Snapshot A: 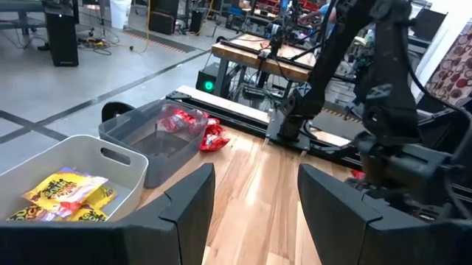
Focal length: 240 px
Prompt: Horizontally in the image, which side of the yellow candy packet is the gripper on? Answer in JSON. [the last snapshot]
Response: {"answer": "right"}

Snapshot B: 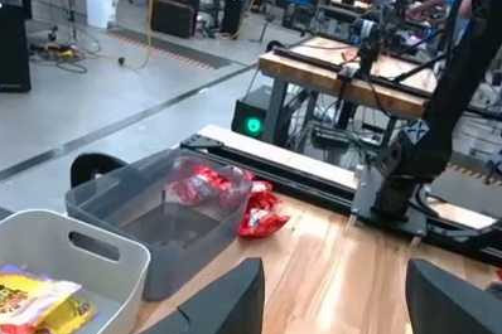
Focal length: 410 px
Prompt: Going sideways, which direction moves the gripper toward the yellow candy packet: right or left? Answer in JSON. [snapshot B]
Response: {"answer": "left"}

